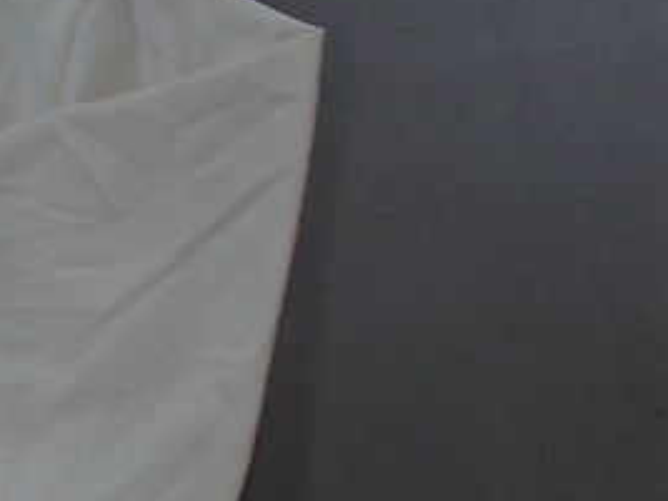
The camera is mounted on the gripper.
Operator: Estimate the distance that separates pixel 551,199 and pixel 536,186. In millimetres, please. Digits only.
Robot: 6
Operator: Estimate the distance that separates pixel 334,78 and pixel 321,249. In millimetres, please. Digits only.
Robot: 51
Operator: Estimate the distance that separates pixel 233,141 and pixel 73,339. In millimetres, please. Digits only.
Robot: 74
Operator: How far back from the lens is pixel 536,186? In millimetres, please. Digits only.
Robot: 335
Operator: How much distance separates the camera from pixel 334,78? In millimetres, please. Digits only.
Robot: 347
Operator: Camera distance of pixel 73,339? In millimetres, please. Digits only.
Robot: 328
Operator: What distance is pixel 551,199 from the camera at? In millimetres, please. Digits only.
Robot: 334
